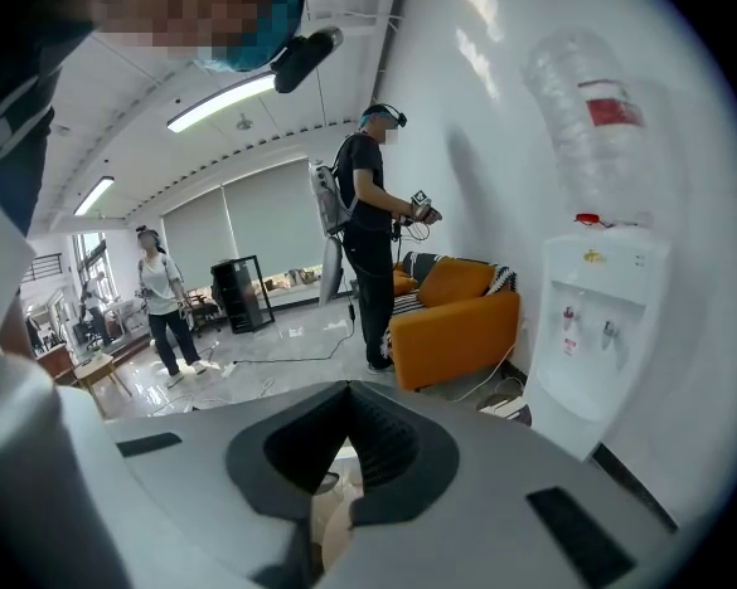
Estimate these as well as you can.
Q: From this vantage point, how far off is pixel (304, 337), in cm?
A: About 201.9 cm
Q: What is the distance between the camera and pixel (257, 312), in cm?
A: About 250.1 cm
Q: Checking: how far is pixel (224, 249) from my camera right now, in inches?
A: About 113.0 in
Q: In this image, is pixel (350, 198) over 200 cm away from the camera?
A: No
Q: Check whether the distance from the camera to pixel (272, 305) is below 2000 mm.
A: No
